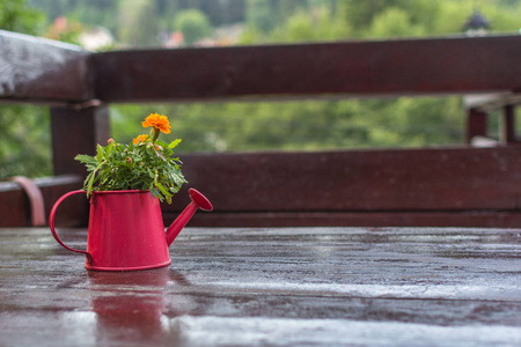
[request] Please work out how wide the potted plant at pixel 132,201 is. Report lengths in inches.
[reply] 7.8 in
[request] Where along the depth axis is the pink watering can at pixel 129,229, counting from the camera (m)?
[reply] 1.066 m
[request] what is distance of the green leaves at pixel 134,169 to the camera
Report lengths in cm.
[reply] 106.9 cm
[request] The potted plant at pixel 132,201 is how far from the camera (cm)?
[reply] 107.4 cm
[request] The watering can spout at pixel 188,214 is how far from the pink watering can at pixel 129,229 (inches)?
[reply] 3.6 in
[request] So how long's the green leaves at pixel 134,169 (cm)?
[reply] 12.9 cm
